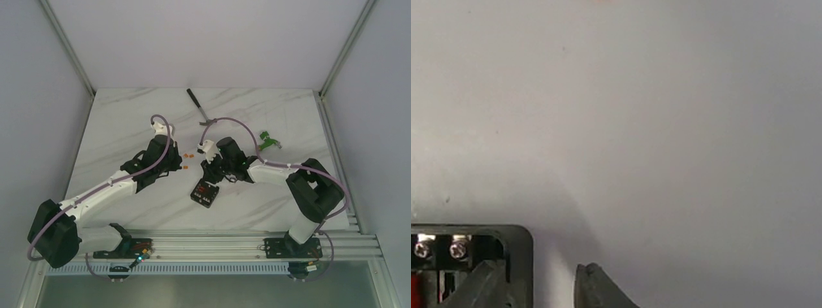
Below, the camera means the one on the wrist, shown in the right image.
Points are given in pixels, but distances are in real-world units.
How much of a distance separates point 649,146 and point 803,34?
0.194 ft

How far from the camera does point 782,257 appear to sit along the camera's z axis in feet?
0.556

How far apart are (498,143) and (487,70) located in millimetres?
26

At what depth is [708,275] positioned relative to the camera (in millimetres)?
171

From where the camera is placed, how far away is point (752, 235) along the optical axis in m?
0.171

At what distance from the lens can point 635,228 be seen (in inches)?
6.83

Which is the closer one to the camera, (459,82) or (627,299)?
(627,299)

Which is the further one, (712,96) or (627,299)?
(712,96)

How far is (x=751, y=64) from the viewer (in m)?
0.176

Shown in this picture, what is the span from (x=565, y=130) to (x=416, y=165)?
5.7 centimetres

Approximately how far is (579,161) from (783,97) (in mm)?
69

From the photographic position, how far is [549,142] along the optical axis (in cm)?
17.8

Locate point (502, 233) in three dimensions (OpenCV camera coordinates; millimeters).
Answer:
(-35, 25, 155)

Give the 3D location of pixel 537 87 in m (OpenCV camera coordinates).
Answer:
(-0.028, -0.023, 0.180)

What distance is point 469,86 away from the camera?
18.2cm

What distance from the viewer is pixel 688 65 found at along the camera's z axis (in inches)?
6.97

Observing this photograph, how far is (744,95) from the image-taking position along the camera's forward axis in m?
0.175

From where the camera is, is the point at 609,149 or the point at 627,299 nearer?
the point at 627,299

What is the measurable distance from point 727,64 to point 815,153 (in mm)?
40

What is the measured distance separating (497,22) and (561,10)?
2.3 cm

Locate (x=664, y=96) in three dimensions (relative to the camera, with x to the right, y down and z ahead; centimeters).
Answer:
(1.6, -1.9, 17.7)
